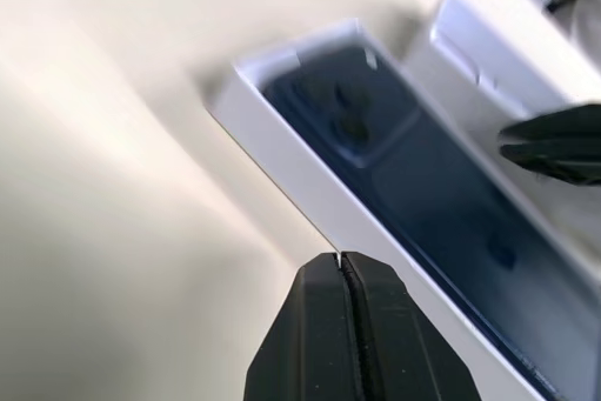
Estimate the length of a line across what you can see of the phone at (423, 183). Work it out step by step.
Physical size ≈ 16.6 cm
Edge pixels: (307, 60), (599, 370)
Size in pixels = sqrt((599 - 307)^2 + (370 - 60)^2) = 426 px
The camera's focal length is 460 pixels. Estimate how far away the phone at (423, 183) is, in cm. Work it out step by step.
Depth = focal length * physical size / size in pixels = 460 * 16.6 / 426 = 17.9 cm
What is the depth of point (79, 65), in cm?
14.6
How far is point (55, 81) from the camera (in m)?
0.14
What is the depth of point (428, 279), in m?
0.14
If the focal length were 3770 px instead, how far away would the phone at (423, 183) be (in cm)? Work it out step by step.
Depth = focal length * physical size / size in pixels = 3770 * 16.6 / 426 = 146.9 cm
